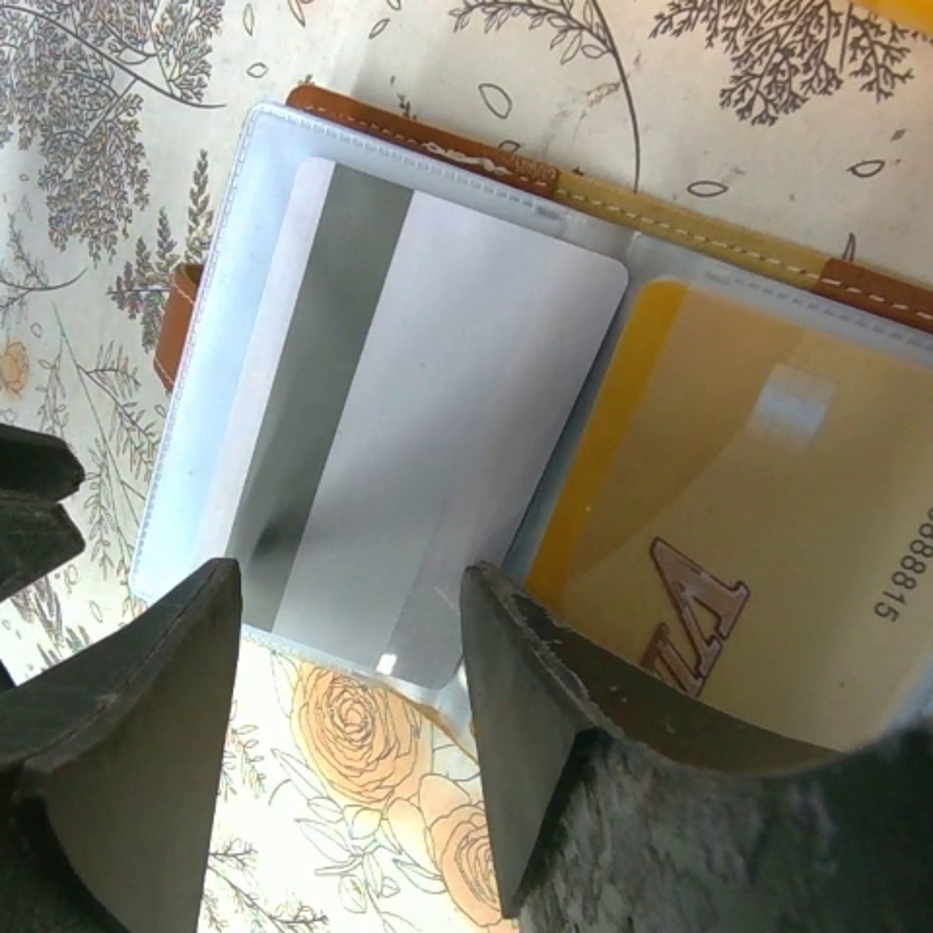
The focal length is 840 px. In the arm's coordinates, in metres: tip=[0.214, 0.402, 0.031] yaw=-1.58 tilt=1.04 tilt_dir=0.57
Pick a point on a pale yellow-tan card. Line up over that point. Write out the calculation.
Pale yellow-tan card: at (805, 518)
Spot straight below the gripper: (360, 577)
Offset right in the picture ≈ 0.070 m
Offset up in the picture ≈ 0.015 m
Picture right, in the arm's axes = (cos(yaw), sin(yaw)) = (cos(-1.58), sin(-1.58)) = (-0.009, -1.000)
Picture up, in the arm's axes = (-sin(yaw), cos(yaw)) = (1.000, -0.009)
Move = offset right * picture right + offset up * picture up = 0.070 * (-0.009, -1.000) + 0.015 * (1.000, -0.009) = (0.014, -0.070) m
Goal = tip + move = (0.214, 0.402) + (0.014, -0.070) = (0.228, 0.332) m
Distance to move = sqrt(0.014^2 + (-0.070)^2) = 0.071 m
Already lined up (within 0.02 m)? 0.071 >= 0.02, so no
